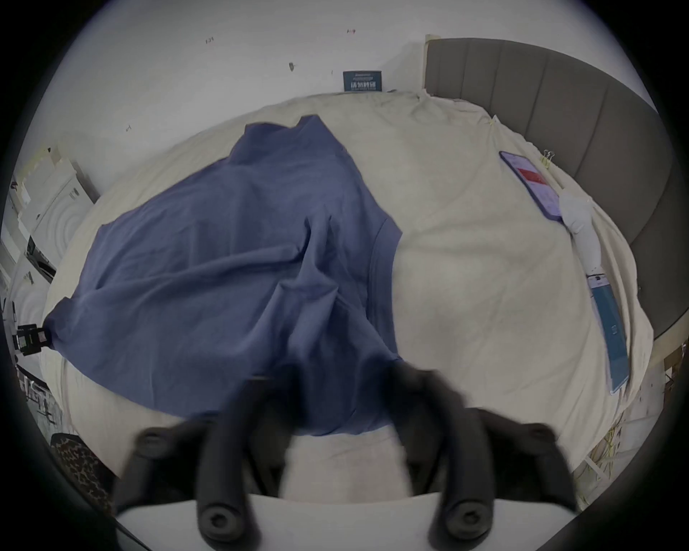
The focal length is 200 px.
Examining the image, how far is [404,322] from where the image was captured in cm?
13.5

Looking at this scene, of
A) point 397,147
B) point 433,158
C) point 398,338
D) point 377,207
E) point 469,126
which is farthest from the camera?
point 469,126

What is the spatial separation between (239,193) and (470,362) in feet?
0.931

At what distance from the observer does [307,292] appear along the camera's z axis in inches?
5.71

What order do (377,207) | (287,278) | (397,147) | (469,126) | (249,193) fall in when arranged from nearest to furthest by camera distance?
1. (287,278)
2. (377,207)
3. (249,193)
4. (397,147)
5. (469,126)

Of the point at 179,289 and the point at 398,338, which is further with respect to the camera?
the point at 179,289

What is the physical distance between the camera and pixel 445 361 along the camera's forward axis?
118 millimetres

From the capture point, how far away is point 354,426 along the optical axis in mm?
99

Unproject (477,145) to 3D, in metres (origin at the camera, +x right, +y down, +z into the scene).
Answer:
(0.235, -0.231, 0.263)

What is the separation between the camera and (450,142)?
0.268m

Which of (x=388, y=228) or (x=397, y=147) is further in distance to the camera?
(x=397, y=147)

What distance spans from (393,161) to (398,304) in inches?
7.81

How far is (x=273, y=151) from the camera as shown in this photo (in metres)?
0.255

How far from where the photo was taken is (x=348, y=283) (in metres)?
0.149

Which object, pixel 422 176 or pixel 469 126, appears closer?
pixel 422 176

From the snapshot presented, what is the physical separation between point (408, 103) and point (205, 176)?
56.2 cm

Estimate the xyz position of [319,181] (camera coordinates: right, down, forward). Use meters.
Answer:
(-0.029, -0.107, 0.214)

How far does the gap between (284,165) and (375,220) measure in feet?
0.542

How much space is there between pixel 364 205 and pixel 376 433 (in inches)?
7.17

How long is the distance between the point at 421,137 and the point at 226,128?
0.603 m

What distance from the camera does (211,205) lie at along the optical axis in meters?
0.216

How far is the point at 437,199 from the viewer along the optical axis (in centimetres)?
19.5

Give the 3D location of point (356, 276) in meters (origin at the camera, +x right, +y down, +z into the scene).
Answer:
(0.009, 0.000, 0.152)
